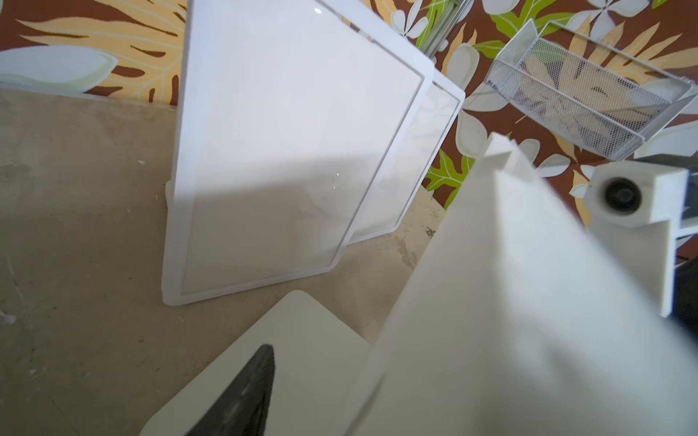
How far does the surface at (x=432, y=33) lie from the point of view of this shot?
62.3 cm

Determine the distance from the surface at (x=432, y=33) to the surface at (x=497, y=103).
23.4 cm

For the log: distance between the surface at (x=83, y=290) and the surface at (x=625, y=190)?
35.2 cm

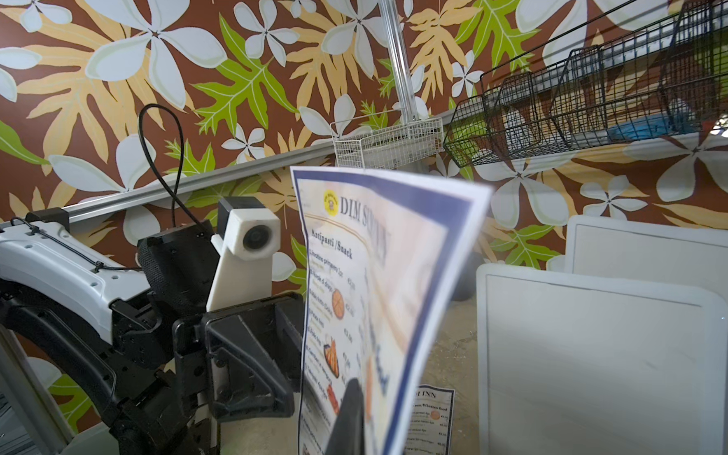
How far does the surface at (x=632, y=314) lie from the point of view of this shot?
20.8 cm

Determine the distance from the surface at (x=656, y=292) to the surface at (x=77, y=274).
53.8 cm

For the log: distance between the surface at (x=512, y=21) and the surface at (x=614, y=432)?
64.4 cm

